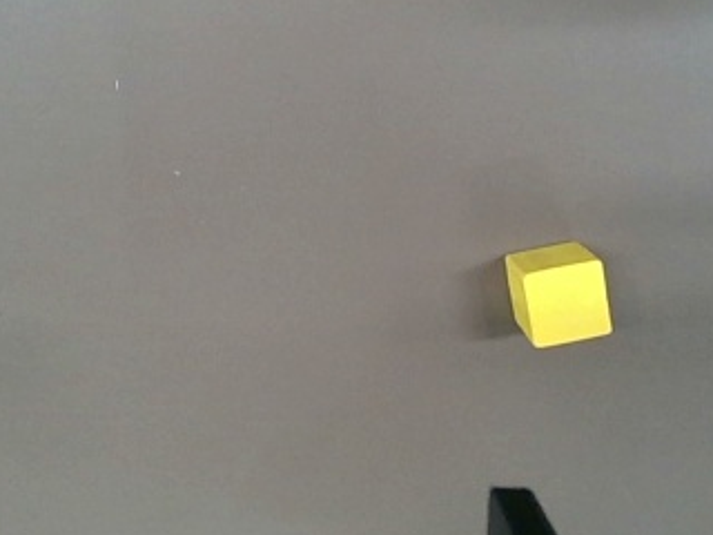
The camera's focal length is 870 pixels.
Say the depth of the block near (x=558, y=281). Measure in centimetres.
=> 52.8
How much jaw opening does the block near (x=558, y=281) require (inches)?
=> 2.2
